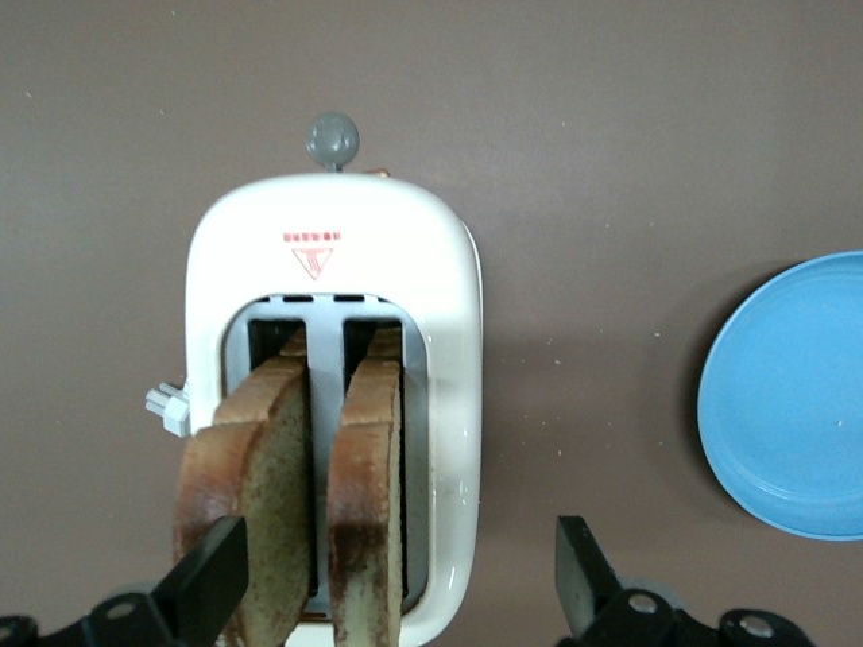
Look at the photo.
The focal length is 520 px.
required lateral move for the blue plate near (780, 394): right
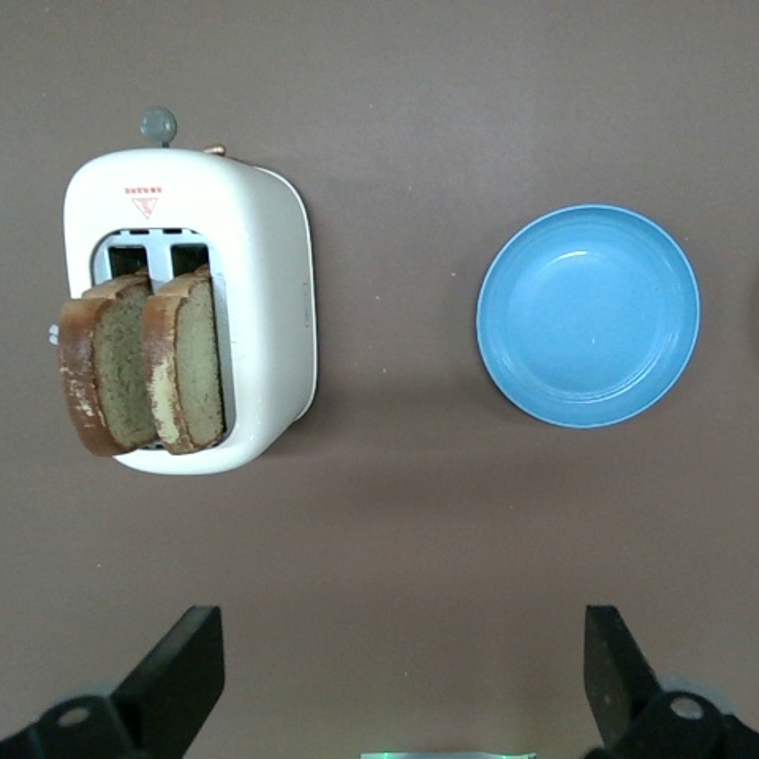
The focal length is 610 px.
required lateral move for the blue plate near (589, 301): right
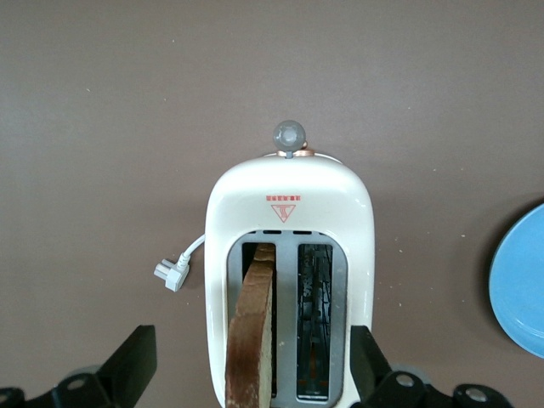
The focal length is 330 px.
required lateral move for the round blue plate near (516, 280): right
